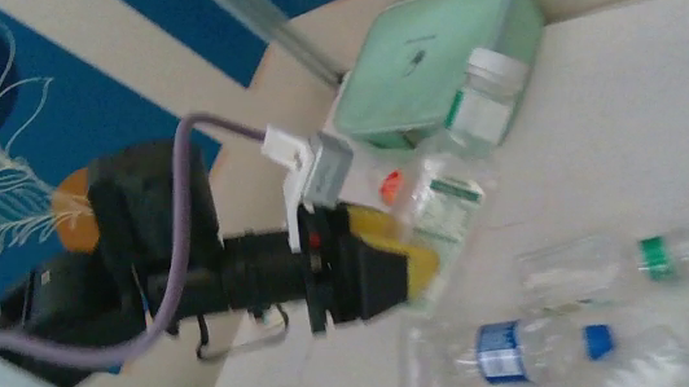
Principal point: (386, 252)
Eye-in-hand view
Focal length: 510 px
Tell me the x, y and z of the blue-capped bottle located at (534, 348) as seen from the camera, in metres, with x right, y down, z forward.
[0.129, 0.084, 0.442]
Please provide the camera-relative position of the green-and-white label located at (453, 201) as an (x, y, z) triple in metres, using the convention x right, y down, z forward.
[0.050, -0.038, 0.379]
